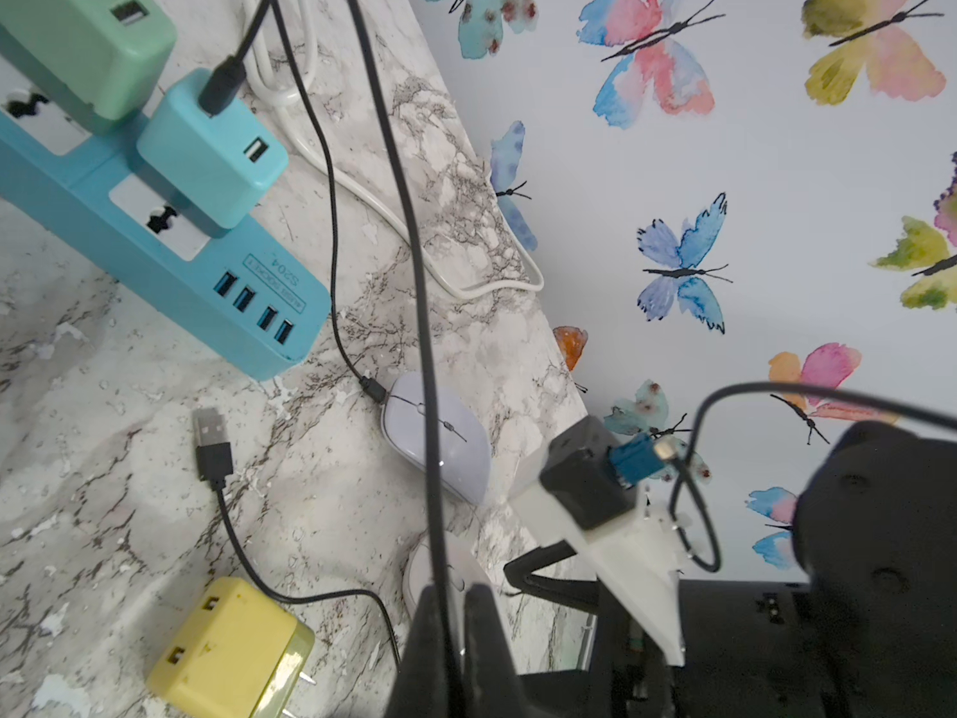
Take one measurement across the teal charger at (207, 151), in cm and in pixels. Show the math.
Real span ≈ 4.1 cm
Edge pixels: (175, 188), (248, 107)
Apparent span = sqrt((248 - 175)^2 + (188 - 107)^2) = 109 px
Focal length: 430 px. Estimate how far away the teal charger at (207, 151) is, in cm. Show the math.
Depth = focal length * real span / apparent span = 430 * 4.1 / 109 = 16.2 cm
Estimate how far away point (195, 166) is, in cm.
16.1
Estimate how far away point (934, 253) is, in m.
0.39
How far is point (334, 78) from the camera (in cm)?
32.5
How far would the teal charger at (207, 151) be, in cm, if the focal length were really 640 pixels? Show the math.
Depth = focal length * real span / apparent span = 640 * 4.1 / 109 = 24.1 cm
